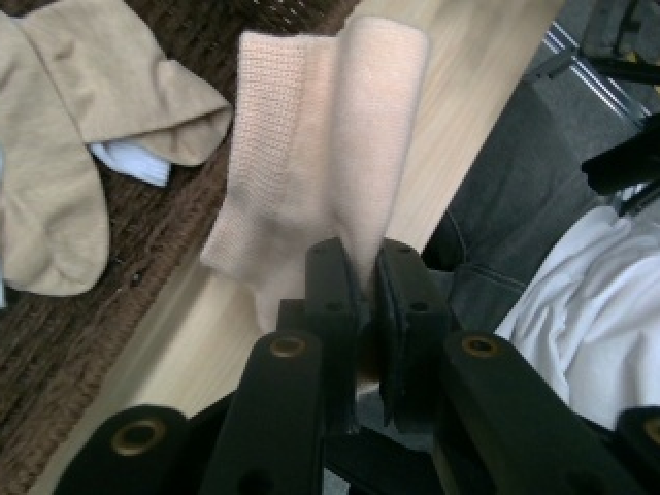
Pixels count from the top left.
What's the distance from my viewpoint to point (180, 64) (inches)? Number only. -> 10.6
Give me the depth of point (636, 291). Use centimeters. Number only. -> 39.3
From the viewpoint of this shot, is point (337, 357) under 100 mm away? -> Yes
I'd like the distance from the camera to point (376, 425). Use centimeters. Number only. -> 48.4
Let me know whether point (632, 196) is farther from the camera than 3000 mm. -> No
